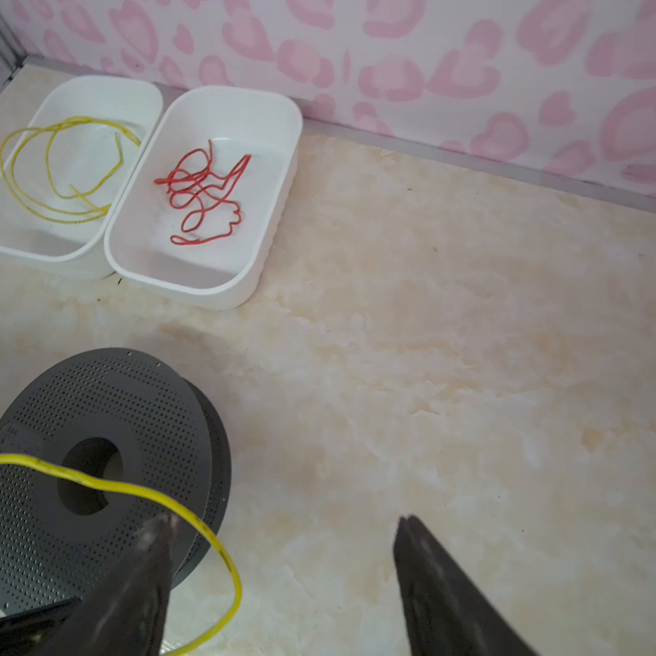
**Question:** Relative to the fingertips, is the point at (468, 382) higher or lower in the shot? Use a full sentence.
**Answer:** The point at (468, 382) is higher in the shot.

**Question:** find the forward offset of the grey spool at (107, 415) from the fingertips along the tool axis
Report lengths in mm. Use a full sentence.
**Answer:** The axial distance from the jaws to the grey spool at (107, 415) is 184 mm.

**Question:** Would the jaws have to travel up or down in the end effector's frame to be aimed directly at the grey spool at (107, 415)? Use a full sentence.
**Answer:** To aim directly at the grey spool at (107, 415), the end effector must shift, in its own frame, down.

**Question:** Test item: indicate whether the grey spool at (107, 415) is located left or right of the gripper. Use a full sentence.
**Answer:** In the photo, the grey spool at (107, 415) is found to the left of the gripper.

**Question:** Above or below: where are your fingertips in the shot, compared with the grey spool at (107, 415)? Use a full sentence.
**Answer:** In the shot, the fingertips are below the grey spool at (107, 415).

